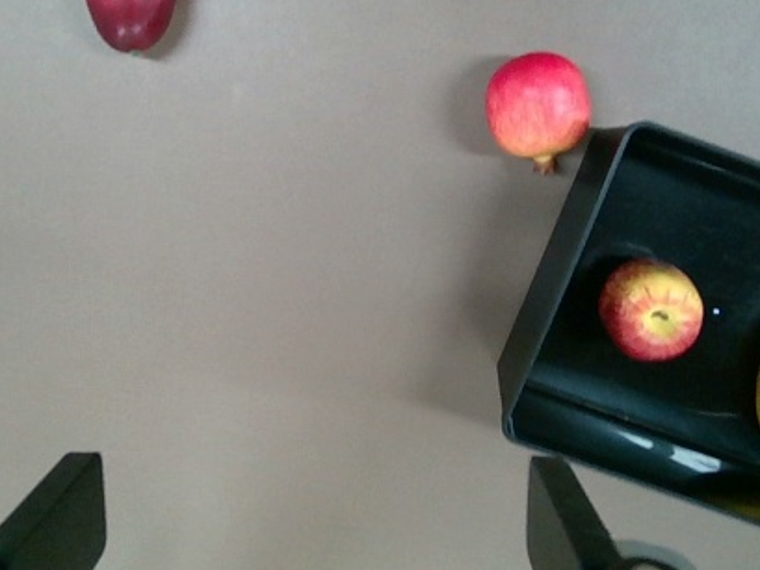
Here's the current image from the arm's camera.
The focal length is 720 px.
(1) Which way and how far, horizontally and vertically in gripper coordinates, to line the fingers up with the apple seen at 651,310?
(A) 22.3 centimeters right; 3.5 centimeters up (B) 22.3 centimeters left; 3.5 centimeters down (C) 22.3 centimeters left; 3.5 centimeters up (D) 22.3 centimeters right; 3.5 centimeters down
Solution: D
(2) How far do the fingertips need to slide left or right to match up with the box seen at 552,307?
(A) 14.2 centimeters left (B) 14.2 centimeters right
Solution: B
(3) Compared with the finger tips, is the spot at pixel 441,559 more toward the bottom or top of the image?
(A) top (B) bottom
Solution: B
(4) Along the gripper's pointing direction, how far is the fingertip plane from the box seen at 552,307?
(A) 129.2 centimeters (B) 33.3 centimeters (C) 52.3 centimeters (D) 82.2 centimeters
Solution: B
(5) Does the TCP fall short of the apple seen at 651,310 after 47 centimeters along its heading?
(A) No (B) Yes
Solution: A
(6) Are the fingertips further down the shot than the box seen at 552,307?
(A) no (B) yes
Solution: B
